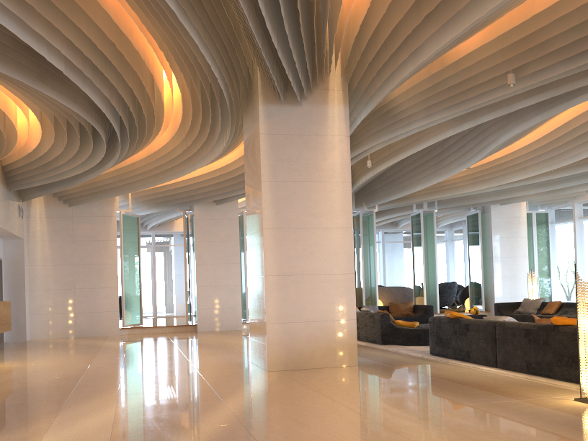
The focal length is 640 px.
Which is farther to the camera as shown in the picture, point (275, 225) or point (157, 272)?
point (157, 272)

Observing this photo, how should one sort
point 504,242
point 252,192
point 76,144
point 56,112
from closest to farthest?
1. point 252,192
2. point 56,112
3. point 76,144
4. point 504,242

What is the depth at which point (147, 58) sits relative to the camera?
8.21m

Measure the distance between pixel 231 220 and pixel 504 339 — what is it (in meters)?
11.5

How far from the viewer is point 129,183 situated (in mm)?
15094

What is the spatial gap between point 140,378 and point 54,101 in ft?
12.3

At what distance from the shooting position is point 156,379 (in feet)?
25.6

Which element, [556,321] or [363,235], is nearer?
[556,321]

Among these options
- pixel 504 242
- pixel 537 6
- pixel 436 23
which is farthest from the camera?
pixel 504 242

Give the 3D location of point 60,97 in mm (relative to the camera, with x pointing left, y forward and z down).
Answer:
(2925, 8155, -1527)

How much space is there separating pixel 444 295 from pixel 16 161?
15237 mm

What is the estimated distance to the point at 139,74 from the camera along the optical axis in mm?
8316

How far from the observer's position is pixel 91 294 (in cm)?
1716

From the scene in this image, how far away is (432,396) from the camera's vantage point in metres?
5.91

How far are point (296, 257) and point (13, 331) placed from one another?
10.7m

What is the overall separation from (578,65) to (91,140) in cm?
760

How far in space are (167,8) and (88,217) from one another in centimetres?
1237

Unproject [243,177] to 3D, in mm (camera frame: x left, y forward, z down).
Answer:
(1185, 15046, -989)

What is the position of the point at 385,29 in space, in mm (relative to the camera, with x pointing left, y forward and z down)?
(-992, 7161, -2070)

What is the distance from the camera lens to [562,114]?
11879 mm

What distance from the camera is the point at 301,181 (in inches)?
339

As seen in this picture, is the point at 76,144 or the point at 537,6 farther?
the point at 76,144

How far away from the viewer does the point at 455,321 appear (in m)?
8.68
